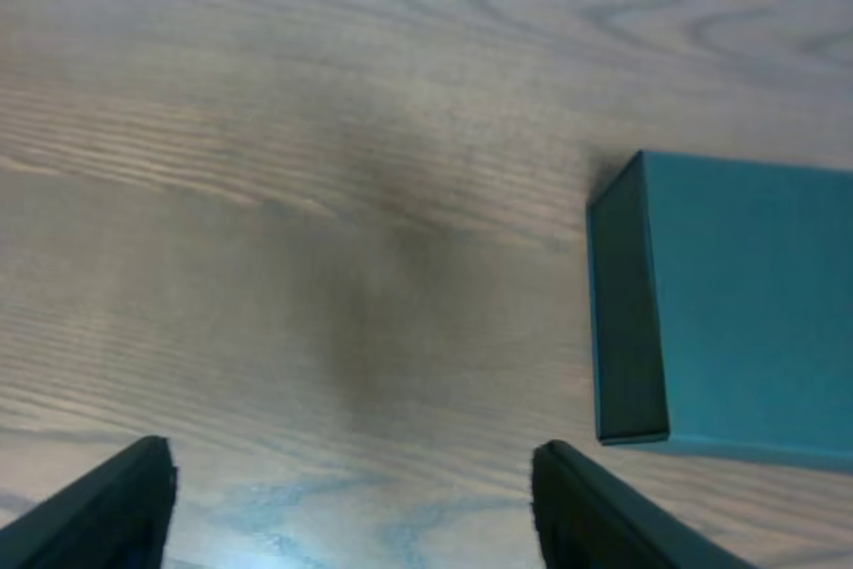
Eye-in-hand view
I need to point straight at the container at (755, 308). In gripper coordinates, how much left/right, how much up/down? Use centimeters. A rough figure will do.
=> Move 23 centimeters to the right and 7 centimeters down.
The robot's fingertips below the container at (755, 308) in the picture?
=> Yes.
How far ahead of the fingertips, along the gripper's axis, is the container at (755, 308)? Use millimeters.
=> I'd say 184 millimeters.
